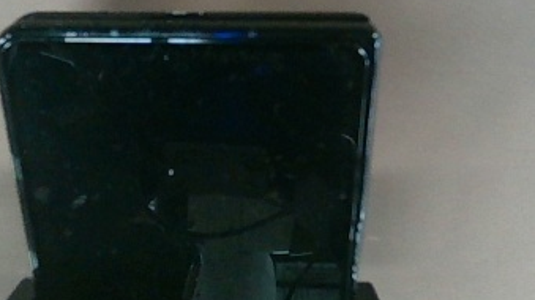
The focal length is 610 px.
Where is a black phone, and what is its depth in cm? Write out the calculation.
Location: (191, 147)
Endpoints: (27, 236), (359, 236)
Apparent size = 359 - 27 = 332 px
True size ~ 7.0 cm
Distance from the camera = focal length * true size / apparent size = 610 * 7.0 / 332 = 12.9 cm
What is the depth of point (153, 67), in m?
0.113
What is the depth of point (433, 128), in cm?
16.8
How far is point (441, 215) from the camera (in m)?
0.181
